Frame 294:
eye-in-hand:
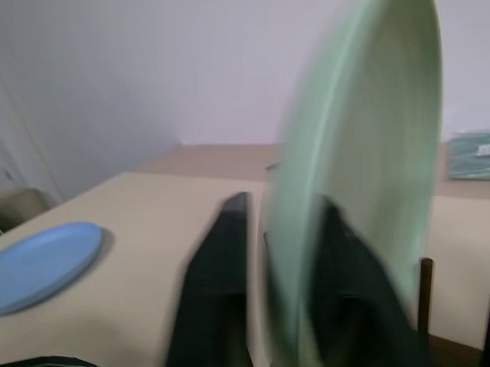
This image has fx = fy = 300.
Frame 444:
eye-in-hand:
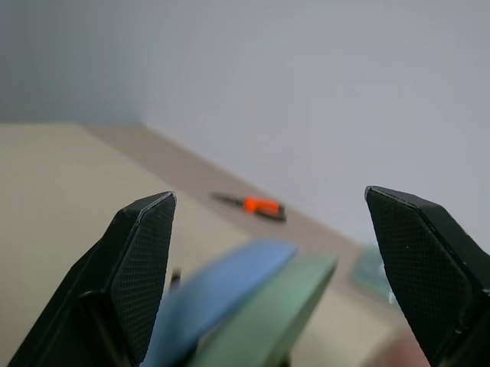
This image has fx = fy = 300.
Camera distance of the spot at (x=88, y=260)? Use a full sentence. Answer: The spot at (x=88, y=260) appears at a camera distance of 6.2 cm.
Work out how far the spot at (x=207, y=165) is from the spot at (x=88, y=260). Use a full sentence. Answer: The 3D distance between the spot at (x=207, y=165) and the spot at (x=88, y=260) comes to 68.9 cm.
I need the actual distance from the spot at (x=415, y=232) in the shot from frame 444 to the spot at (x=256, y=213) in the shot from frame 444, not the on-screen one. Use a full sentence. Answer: Taking depth into account, the spot at (x=415, y=232) in the shot from frame 444 and the spot at (x=256, y=213) in the shot from frame 444 are 53.2 cm apart.
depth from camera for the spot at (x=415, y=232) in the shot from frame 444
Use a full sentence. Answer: The spot at (x=415, y=232) in the shot from frame 444 has a depth from the camera of 7.3 cm.
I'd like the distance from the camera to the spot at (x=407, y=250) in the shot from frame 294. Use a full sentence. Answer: The spot at (x=407, y=250) in the shot from frame 294 lies at roughly 18.6 cm from the camera.
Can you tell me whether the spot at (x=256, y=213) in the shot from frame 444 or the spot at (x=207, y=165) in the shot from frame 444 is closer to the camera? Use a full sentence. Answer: Checking the spot at (x=256, y=213) in the shot from frame 444 against the spot at (x=207, y=165) in the shot from frame 444, the one with less depth is the spot at (x=256, y=213) in the shot from frame 444.
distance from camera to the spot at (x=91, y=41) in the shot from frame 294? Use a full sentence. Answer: Relative to the camera, the spot at (x=91, y=41) in the shot from frame 294 sits at a depth of 83.5 cm.
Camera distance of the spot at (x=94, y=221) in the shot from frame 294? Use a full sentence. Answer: The camera sees the spot at (x=94, y=221) in the shot from frame 294 at a depth of 58.9 cm.
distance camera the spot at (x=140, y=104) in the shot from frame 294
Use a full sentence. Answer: The distance from the camera to the spot at (x=140, y=104) in the shot from frame 294 comes out to 85.5 cm.
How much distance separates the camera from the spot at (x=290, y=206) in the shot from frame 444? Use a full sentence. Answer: The camera sees the spot at (x=290, y=206) in the shot from frame 444 at a depth of 64.4 cm.
